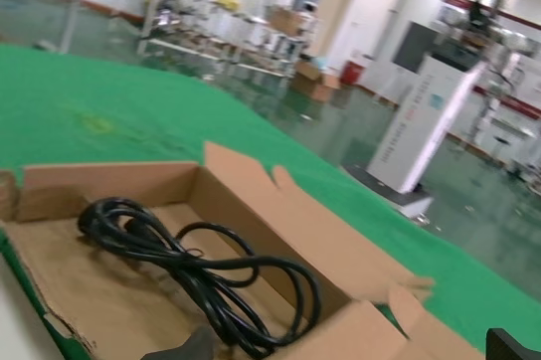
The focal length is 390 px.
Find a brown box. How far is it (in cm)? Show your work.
Location: (310, 81)
Edge pixels: (296, 73), (333, 91)
Size in the image = sqrt((333 - 296)^2 + (91 - 73)^2) = 41 px
Real size ≈ 58.3 cm
Depth = focal length * real size / size in the image = 390 * 58.3 / 41 = 554.6 cm
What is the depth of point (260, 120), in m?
0.88
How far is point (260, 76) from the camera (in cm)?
530.1
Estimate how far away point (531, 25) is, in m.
5.63
